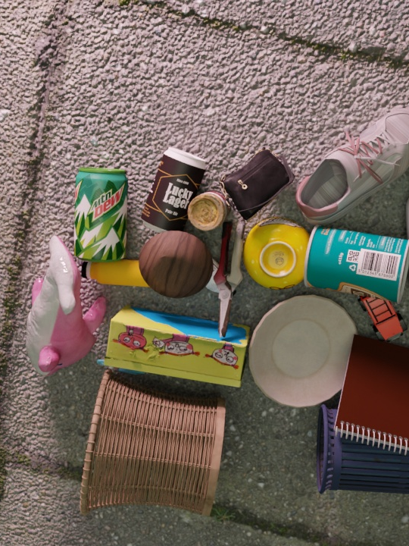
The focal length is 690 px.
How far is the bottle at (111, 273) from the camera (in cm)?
114.9
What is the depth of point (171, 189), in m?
1.067
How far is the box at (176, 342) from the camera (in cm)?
112.4
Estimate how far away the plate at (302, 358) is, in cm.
113.9
